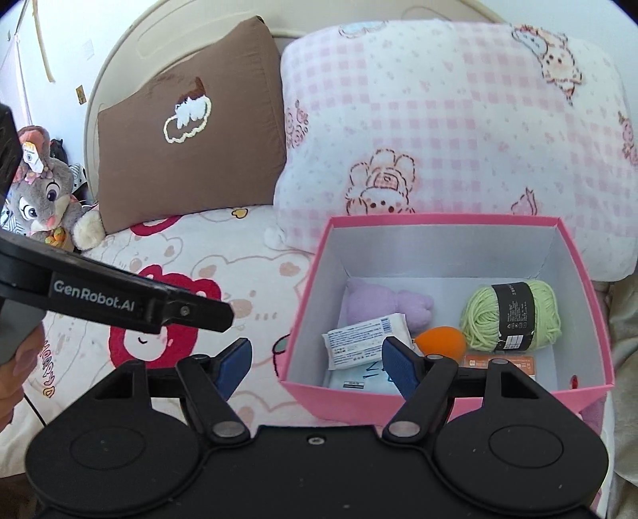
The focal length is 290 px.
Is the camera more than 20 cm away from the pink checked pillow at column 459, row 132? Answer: yes
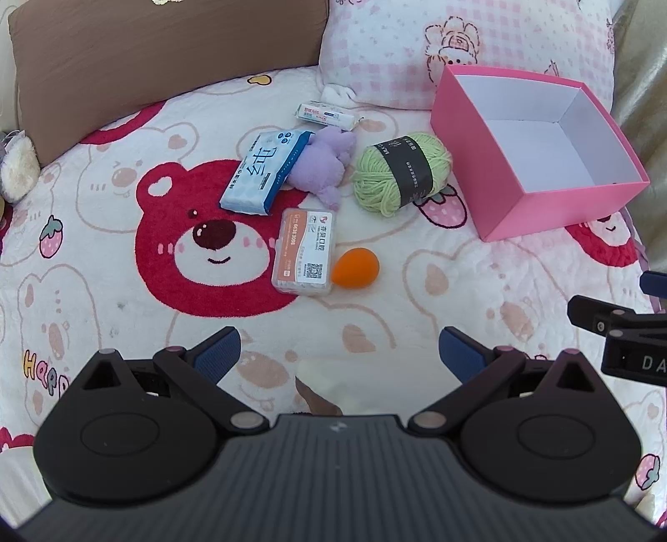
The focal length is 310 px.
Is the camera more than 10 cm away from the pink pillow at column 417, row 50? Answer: yes
